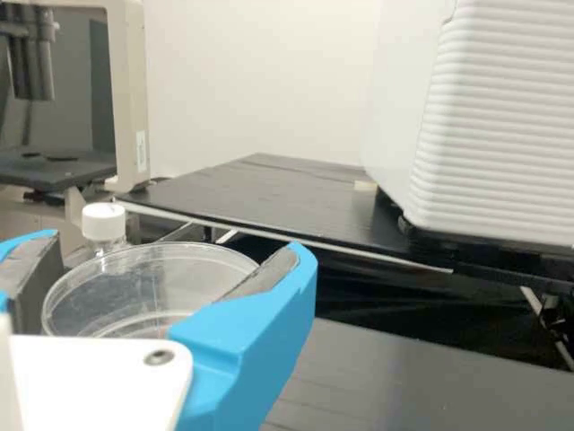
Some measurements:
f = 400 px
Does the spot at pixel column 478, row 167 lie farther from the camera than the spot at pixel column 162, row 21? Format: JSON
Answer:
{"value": false}
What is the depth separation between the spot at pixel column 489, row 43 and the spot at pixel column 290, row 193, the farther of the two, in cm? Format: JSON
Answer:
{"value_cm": 31.5}
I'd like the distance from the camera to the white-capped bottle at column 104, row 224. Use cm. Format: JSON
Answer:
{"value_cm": 39.4}
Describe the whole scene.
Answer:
A gripper with blue and dark grey fingers is at a clear round dish, with a small white-capped bottle just behind it. Beyond them is a raised black surface with a large white ridged machine on the right, and a beige piece of equipment with a dark panel stands on the left. A plain pale wall fills the background.
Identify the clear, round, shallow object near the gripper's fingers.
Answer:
It is a clear dish that looks like a petri dish.
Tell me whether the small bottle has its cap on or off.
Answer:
The small bottle has its cap on.
